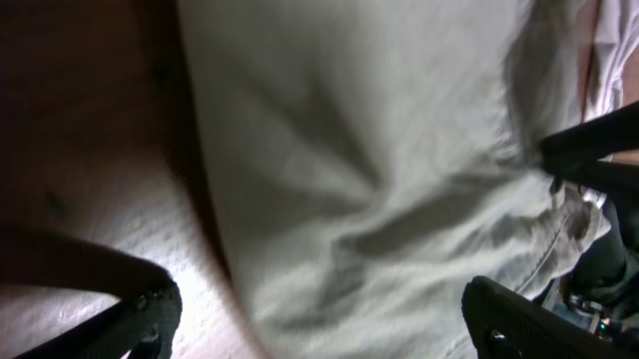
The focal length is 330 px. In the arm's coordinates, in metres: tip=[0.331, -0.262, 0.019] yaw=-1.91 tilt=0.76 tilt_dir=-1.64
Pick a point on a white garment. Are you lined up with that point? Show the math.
White garment: at (380, 104)
Spot straight below the gripper: (262, 256)
Offset right in the picture: about 0.060 m
Offset up in the picture: about 0.052 m
Picture right, in the arm's axes = (cos(yaw), sin(yaw)) = (cos(-1.91), sin(-1.91)) = (-0.333, -0.943)
Picture up, in the arm's axes = (-sin(yaw), cos(yaw)) = (0.943, -0.333)
Move = offset right * picture right + offset up * picture up = 0.060 * (-0.333, -0.943) + 0.052 * (0.943, -0.333) = (0.029, -0.074) m
New position = tip + move = (0.331, -0.262) + (0.029, -0.074) = (0.360, -0.336) m
Length of the move = sqrt(0.029^2 + (-0.074)^2) = 0.079 m
Lined up (within 0.02 m)? 0.079 >= 0.02, so no
